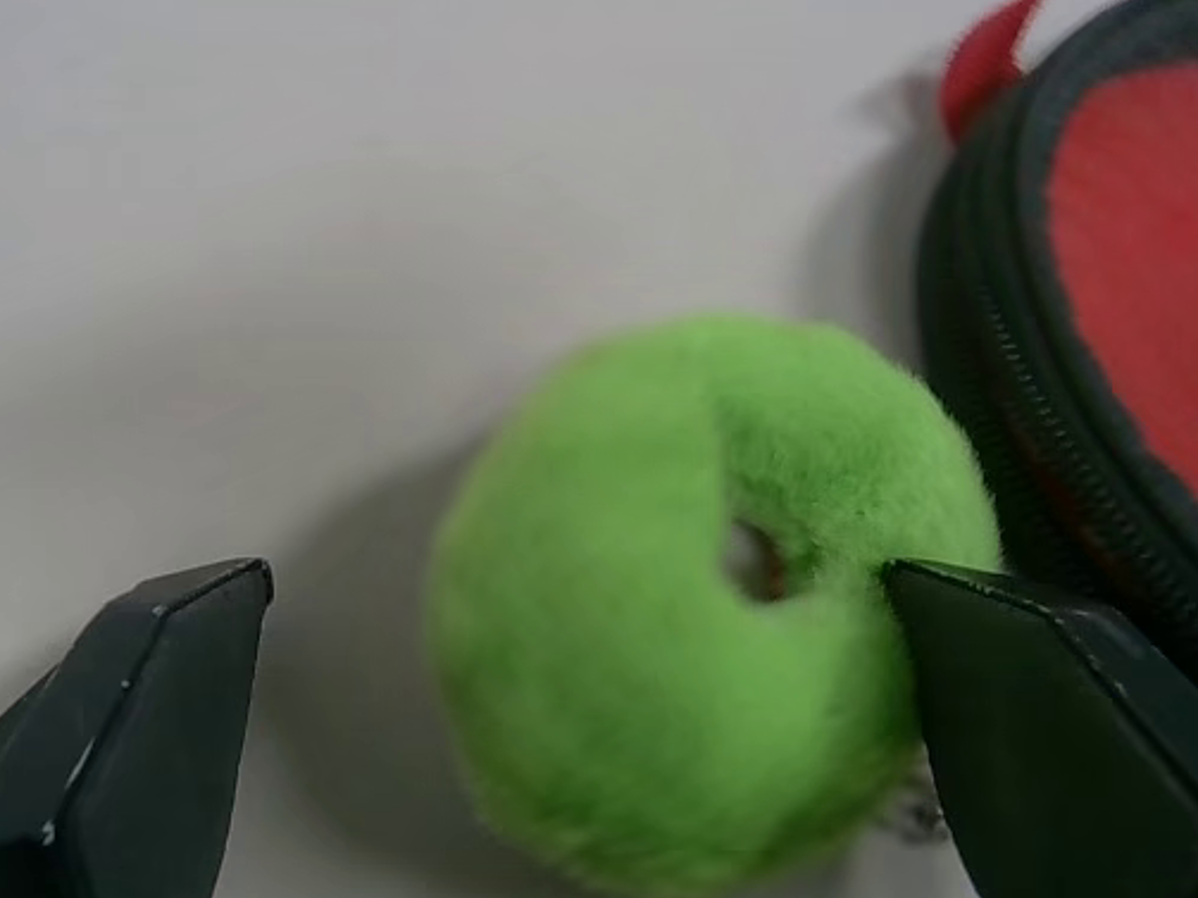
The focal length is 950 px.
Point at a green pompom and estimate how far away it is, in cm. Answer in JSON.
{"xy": [675, 734], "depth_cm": 8.2}
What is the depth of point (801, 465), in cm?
10.1
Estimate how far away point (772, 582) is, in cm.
10.5
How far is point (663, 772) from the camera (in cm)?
8.2
